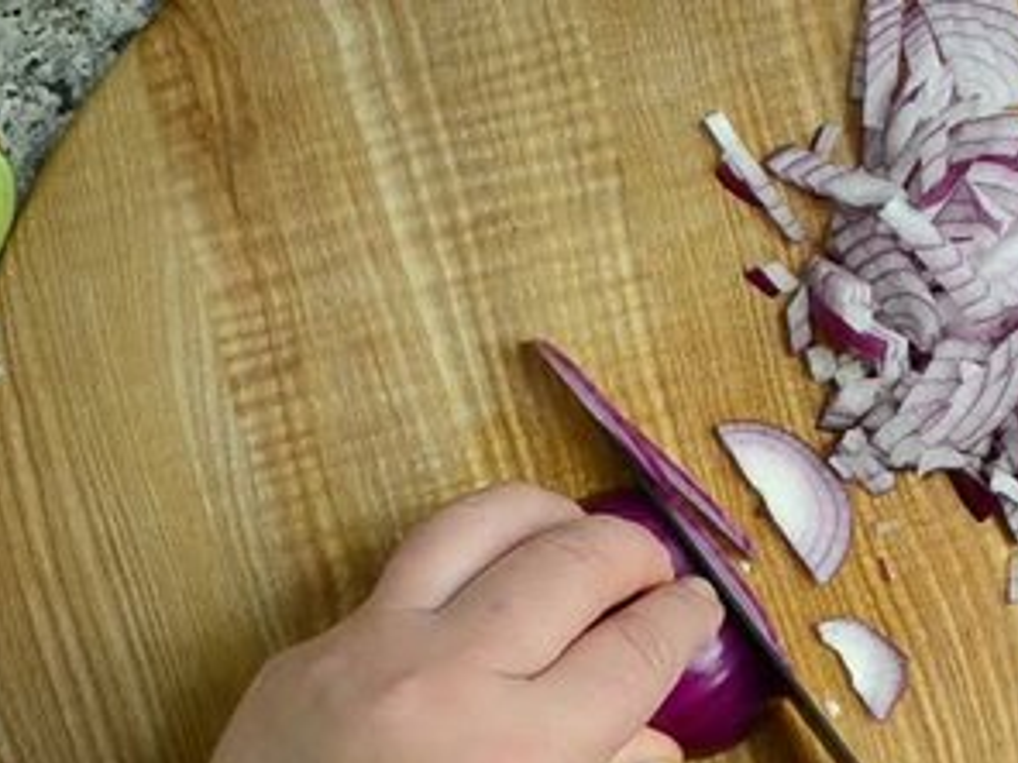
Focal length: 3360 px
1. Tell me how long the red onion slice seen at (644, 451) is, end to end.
6.2 centimeters.
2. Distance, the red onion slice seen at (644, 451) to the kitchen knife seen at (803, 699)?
6.1 centimeters.
